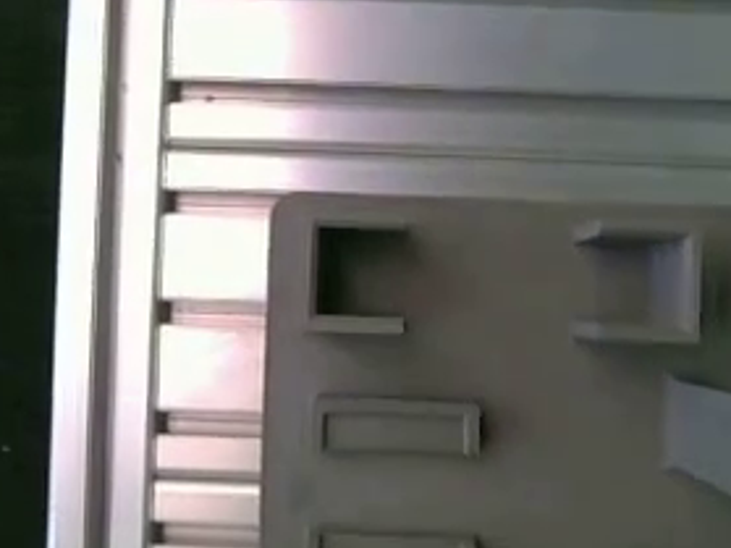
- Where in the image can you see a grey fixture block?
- x=569, y=402
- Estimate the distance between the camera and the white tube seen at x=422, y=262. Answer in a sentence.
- This image doesn't seem to have a white tube in it.
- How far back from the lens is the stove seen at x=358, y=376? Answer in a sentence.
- There isn't a stove in this view.
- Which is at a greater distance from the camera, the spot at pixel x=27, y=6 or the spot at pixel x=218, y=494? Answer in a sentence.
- The spot at pixel x=27, y=6 is farther.
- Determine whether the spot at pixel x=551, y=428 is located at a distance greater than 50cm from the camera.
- No
